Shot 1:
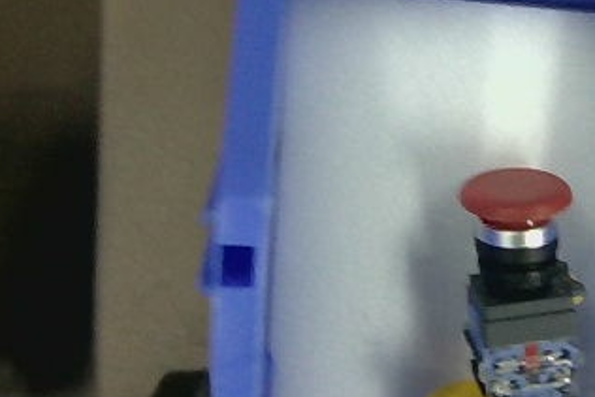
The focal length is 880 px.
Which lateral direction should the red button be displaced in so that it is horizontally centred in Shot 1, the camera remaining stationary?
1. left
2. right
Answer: 1. left
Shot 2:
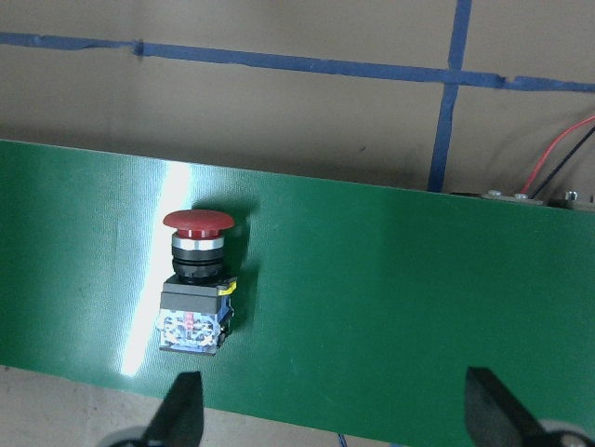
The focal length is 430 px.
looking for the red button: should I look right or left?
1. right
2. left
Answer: 2. left
